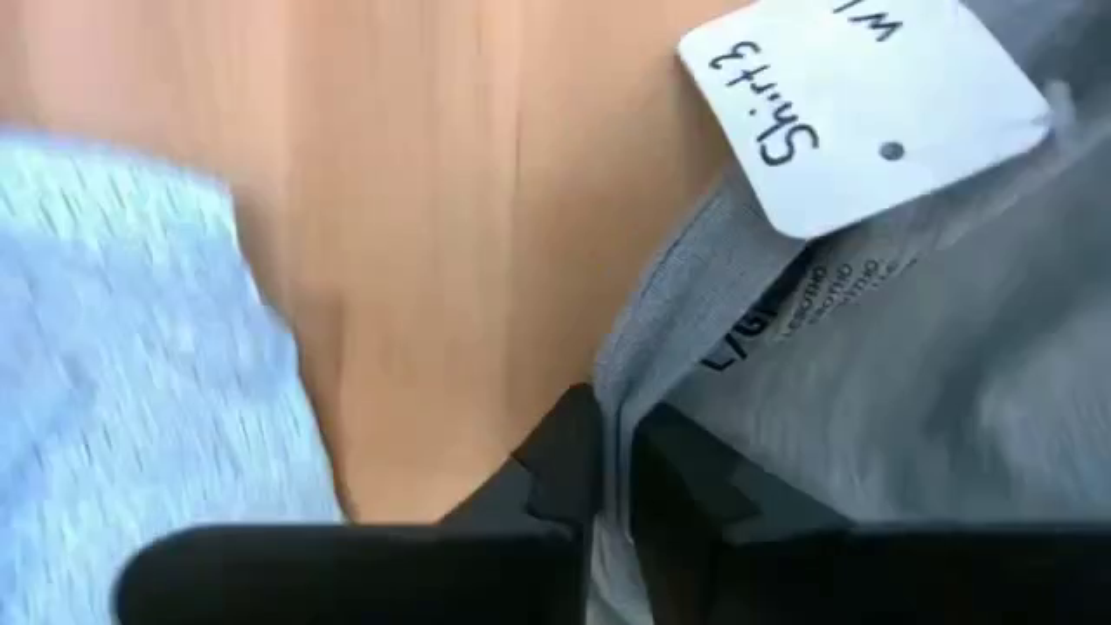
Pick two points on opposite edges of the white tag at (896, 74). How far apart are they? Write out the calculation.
Actual span ≈ 4.2 cm
Edges: (731, 146), (991, 33)
Span in the image = √((991 - 731)² + (146 - 33)²) = 283 px
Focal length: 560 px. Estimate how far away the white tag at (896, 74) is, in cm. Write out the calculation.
Distance = focal length × actual span / span in the image = 560 × 4.2 / 283 = 8.3 cm
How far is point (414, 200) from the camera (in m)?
0.105
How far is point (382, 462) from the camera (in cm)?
11.2
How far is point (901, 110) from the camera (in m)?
0.084
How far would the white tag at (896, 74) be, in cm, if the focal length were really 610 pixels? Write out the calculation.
Distance = focal length × actual span / span in the image = 610 × 4.2 / 283 = 9.1 cm
